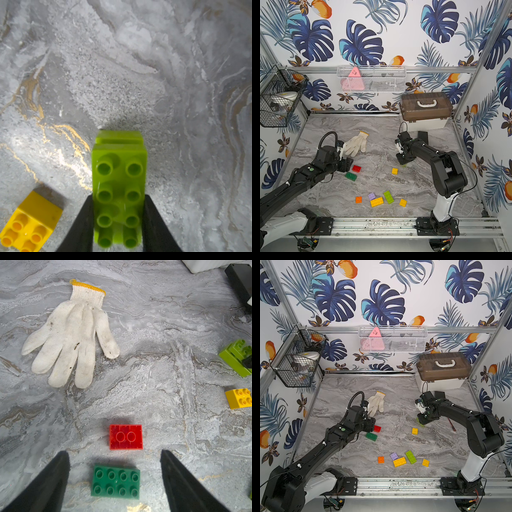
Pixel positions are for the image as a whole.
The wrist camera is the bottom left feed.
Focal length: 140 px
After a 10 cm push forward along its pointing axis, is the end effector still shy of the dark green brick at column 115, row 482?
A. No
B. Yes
A.
